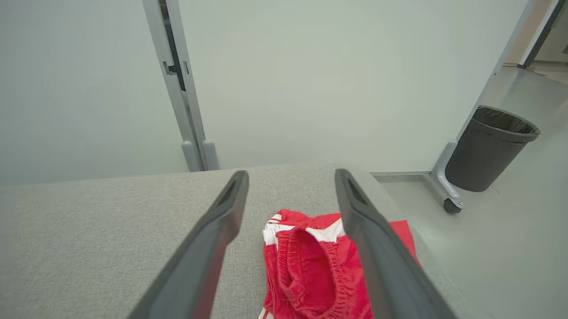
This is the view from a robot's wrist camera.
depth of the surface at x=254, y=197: 16 inches
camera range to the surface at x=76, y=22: 21 inches
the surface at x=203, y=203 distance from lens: 15 inches
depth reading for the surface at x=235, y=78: 26 inches
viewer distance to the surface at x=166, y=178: 17 inches
